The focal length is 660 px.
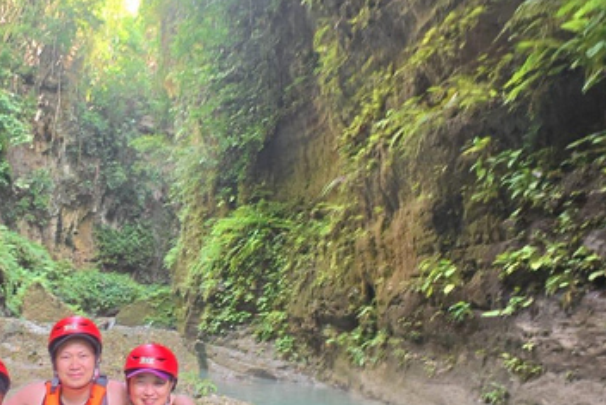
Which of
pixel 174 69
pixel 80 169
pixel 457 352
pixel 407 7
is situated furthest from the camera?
pixel 80 169

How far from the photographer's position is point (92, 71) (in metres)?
30.9

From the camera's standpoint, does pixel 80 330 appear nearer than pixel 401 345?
Yes

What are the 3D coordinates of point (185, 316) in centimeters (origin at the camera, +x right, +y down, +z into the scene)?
(-310, 298, 1706)

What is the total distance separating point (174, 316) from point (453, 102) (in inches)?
510

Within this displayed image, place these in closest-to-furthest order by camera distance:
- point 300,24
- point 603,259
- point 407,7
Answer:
point 603,259 → point 407,7 → point 300,24

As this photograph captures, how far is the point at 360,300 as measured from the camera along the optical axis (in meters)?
10.6

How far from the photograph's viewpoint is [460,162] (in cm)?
870

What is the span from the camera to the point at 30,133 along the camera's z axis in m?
26.5

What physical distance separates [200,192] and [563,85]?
41.6 ft

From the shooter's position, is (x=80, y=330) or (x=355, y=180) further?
(x=355, y=180)

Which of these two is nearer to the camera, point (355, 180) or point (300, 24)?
point (355, 180)

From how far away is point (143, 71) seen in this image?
31470 millimetres

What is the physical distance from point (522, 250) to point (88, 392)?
5.39 m

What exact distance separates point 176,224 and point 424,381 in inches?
983

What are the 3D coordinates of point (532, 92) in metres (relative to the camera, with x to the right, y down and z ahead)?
(2.56, -1.22, 7.66)

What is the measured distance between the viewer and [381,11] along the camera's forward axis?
1125 centimetres

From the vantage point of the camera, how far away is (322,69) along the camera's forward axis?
1321 centimetres

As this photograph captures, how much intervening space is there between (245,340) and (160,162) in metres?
19.0

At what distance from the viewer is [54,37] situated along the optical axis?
27872 mm

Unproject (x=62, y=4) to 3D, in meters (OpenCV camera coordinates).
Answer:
(-9.93, -8.11, 27.39)

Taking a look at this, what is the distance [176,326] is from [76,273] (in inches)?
447

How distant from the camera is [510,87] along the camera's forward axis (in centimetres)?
786
